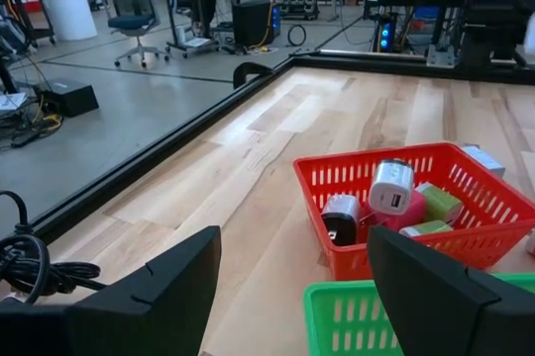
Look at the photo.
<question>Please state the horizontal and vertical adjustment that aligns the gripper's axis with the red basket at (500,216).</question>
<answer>16.3 centimetres to the right / 5.0 centimetres down</answer>
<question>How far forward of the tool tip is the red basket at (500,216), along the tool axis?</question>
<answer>11.7 centimetres</answer>
